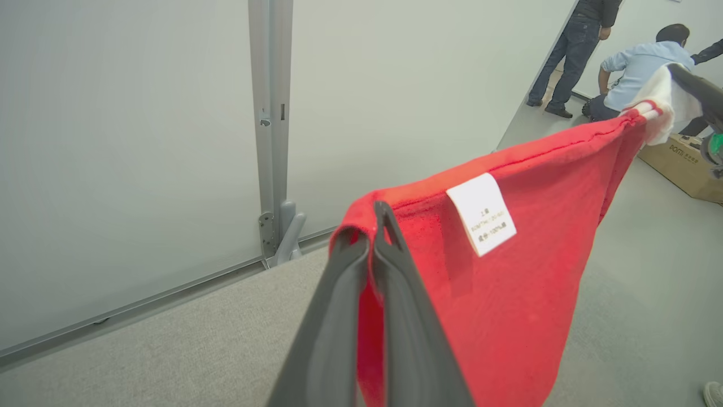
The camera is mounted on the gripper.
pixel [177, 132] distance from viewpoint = 18.1 in
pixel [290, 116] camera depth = 22.8 in
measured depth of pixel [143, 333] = 12.6 in
